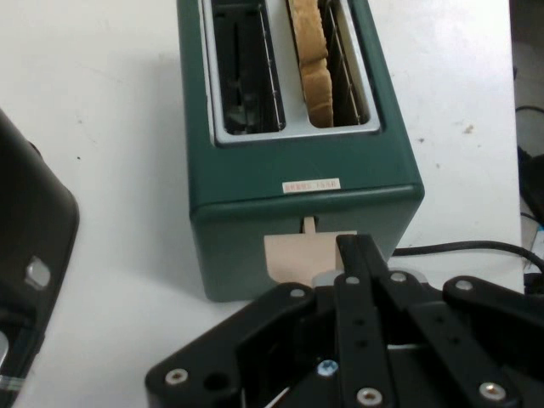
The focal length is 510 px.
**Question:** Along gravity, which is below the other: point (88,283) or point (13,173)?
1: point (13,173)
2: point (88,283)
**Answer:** 2

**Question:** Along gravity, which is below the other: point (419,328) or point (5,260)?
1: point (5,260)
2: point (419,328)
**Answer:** 1

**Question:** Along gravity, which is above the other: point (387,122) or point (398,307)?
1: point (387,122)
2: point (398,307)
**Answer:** 2

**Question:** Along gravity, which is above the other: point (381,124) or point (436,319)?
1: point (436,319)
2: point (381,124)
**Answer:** 1

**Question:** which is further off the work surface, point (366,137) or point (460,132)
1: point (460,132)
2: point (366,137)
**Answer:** 2

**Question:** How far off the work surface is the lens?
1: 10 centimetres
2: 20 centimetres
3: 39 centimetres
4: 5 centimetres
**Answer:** 3

